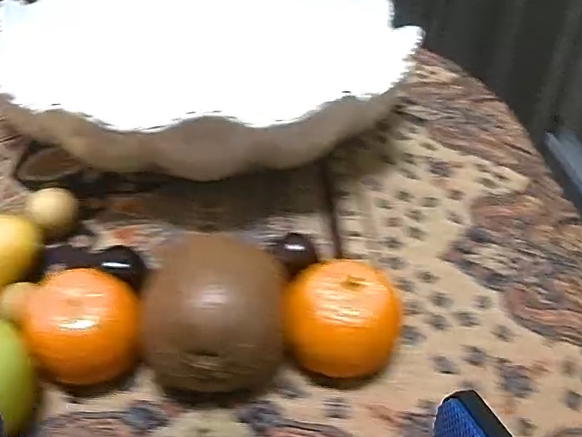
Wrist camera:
Prompt: Let me know the depth of the dark fruit at 297,252. Report lengths in centimetres. Round it.
Response: 23 cm

Prompt: Grasp planning: width of the kiwi at 211,300 (centimetres)? Round it.
Response: 5 cm

Prompt: How much distance separates the camera from the white scalloped bowl at 202,70 (centimetres)? Round it.
Response: 39 cm

